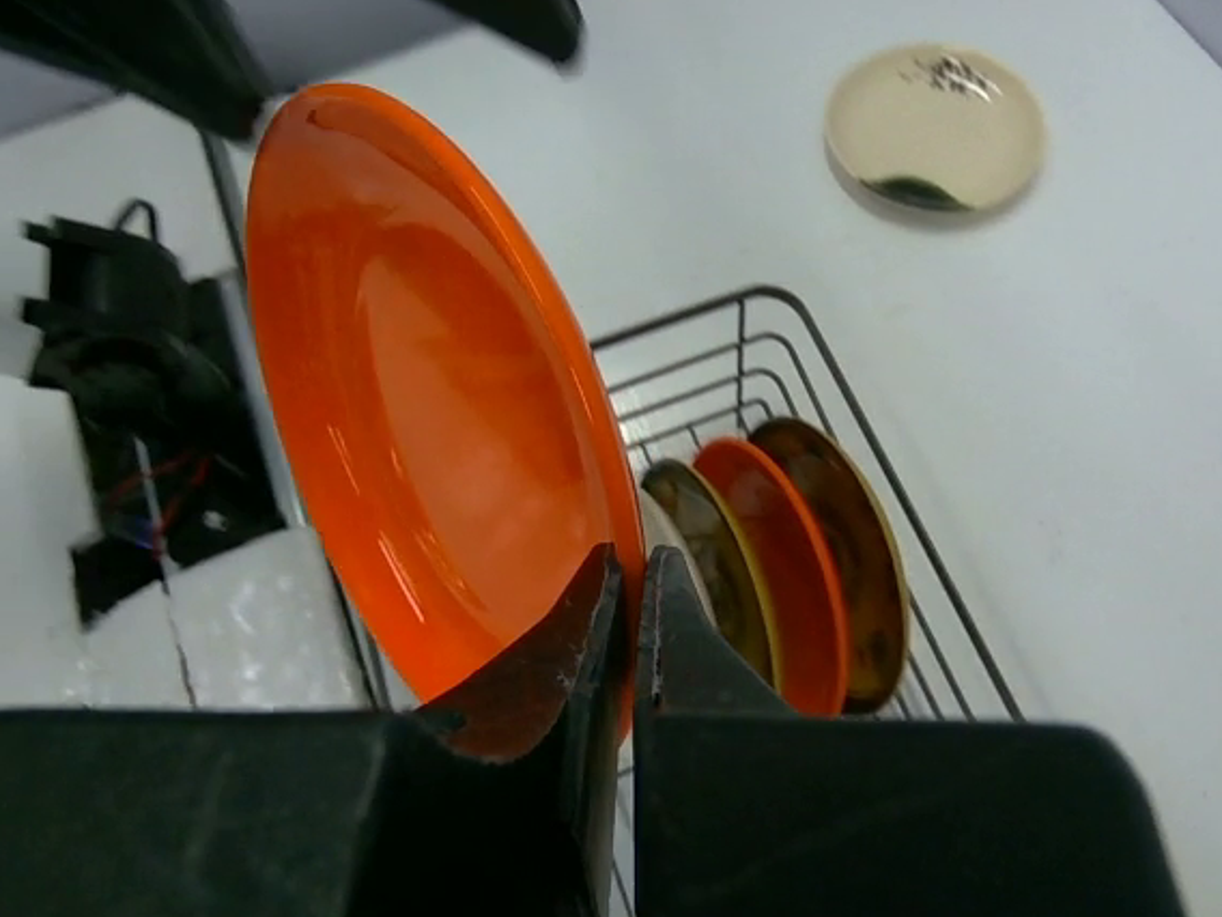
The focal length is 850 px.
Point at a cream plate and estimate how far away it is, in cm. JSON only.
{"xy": [936, 128], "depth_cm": 59.6}
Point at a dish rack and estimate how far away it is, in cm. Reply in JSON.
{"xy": [717, 392], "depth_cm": 53.4}
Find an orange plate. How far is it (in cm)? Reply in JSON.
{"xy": [439, 399], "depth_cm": 20.6}
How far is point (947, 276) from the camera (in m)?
0.557
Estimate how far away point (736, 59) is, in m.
0.640
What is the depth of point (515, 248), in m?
0.133
